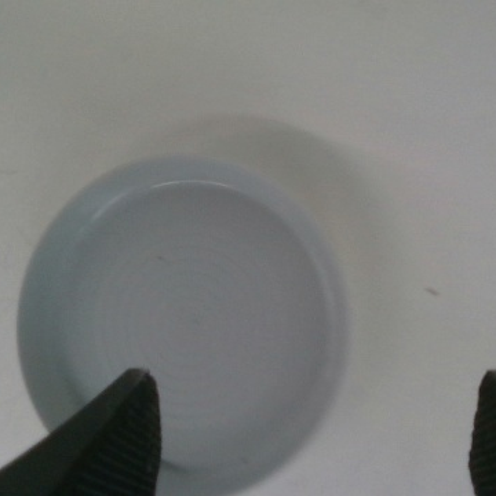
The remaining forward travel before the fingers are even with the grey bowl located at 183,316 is 8 in.
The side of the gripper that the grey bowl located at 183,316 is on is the left.
